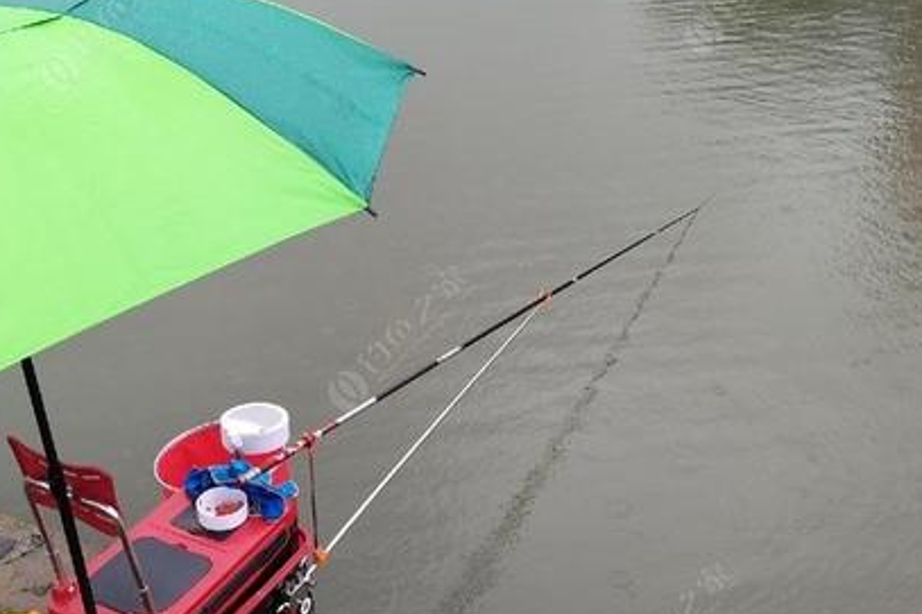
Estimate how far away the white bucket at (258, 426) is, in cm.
317.4
